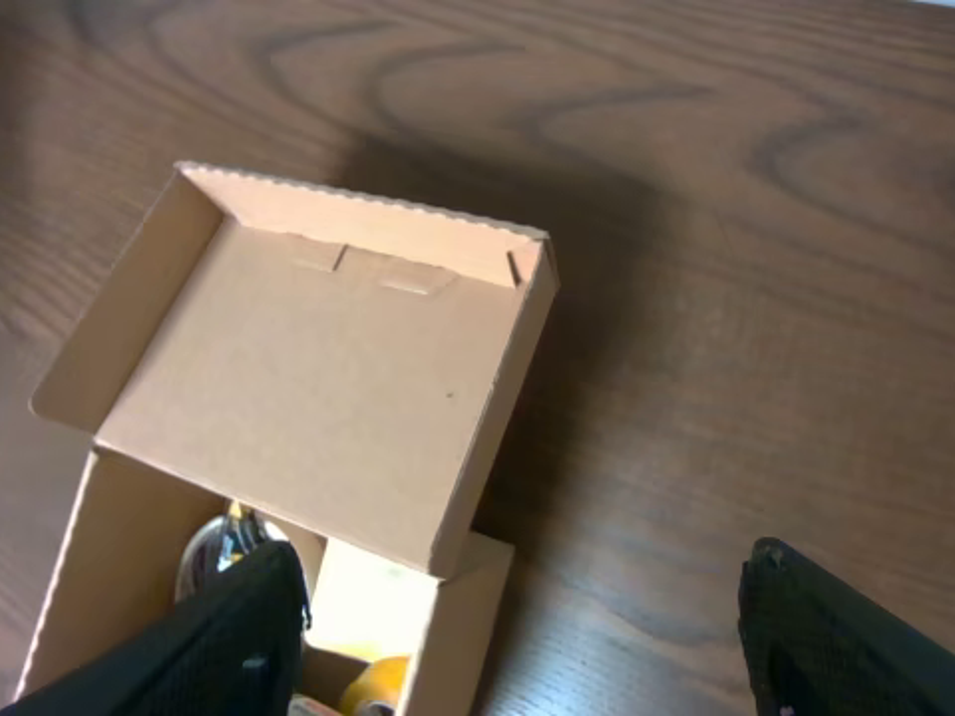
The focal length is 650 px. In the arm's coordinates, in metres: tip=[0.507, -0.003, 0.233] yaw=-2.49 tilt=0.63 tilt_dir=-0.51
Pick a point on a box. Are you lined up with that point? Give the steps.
Box: pixel (289, 368)
Going straight down, the gripper lands at: (656, 493)
Gap right in the picture ≈ -0.152 m
Gap up in the picture ≈ 0.056 m
Picture right, in the arm's axes = (cos(yaw), sin(yaw)) = (cos(-2.49), sin(-2.49)) = (-0.795, -0.606)
Picture up, in the arm's axes = (-sin(yaw), cos(yaw)) = (0.606, -0.795)
Move = gap right · picture right + gap up · picture up = -0.152 · (-0.795, -0.606) + 0.056 · (0.606, -0.795) = (0.155, 0.048) m
New position = tip + move = (0.507, -0.003) + (0.155, 0.048) = (0.662, 0.045) m
Distance to move = √(0.155² + 0.048²) = 0.162 m
Lined up (within 0.02 m)? 0.162 ≥ 0.02, so no
